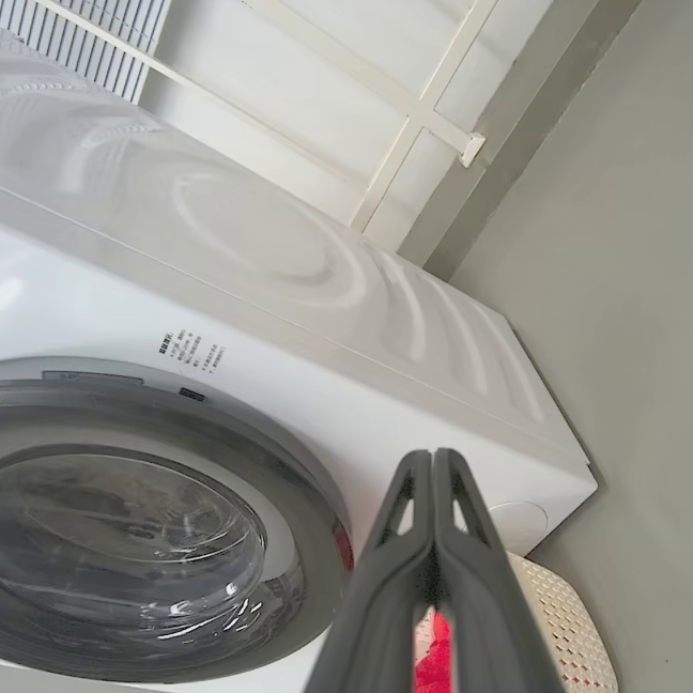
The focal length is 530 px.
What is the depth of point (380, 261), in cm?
75.0
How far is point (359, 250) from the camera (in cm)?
73.7
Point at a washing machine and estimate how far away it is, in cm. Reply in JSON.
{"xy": [95, 376], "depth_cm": 40.0}
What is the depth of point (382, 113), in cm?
117.5
